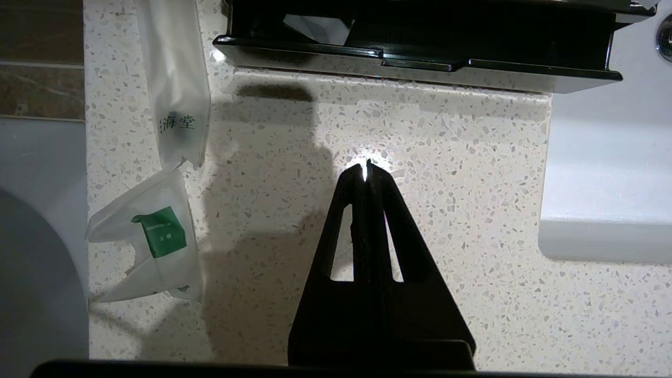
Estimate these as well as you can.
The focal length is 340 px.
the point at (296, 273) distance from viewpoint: 238 mm
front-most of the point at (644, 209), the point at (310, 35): the point at (310, 35)
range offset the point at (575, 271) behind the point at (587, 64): 58 mm
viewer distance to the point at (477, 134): 234 mm
